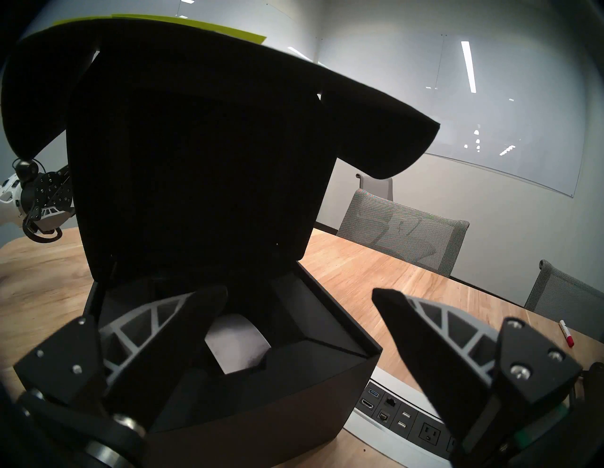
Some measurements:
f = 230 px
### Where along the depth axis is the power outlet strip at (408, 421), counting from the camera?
9.9 inches.

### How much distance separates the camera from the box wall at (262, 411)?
5.2 inches.

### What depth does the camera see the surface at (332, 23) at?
97.3 inches.

